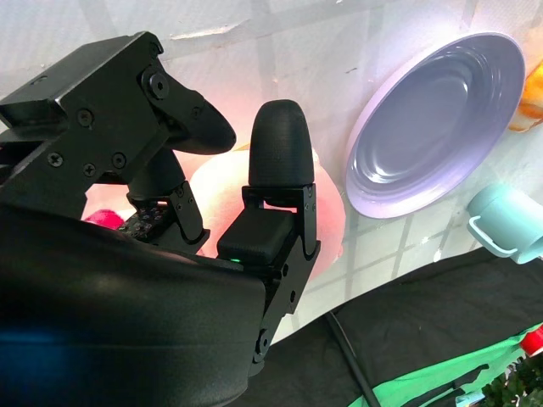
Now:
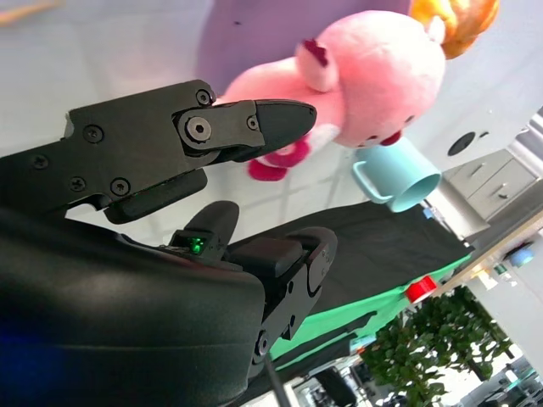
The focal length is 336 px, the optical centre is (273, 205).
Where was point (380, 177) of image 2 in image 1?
[500, 231]
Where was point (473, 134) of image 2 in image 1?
out of view
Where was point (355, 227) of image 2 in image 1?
[453, 274]
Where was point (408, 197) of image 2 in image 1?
[531, 250]
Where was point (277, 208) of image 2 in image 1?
[392, 265]
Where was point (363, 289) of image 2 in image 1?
[472, 340]
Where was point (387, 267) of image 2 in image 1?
[495, 315]
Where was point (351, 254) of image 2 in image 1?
[454, 303]
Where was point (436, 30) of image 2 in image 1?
out of view
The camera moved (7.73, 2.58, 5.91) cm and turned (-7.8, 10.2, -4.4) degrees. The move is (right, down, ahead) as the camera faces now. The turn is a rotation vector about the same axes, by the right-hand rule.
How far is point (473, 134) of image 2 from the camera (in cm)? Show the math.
Match in image 1: out of view, so can't triangulate
Estimated depth ~ 58.7 cm
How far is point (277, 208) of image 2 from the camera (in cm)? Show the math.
Match in image 1: (392, 265)
Lens distortion: small
Without the rotation = (392, 265) rotated by (7.8, -10.2, 4.4) degrees = (324, 223)
Parallax in x = 324 - 277 = 47 px
Pixels from centre = 324 - 273 = 51 px
Depth = (focal length * move right - pixels from centre * move ahead) / parallax = (336 * 7.73 - 51 * 5.91) / 47 = (2597.28 - 301.41) / 47 = 2295.87 / 47 = 48.8 cm
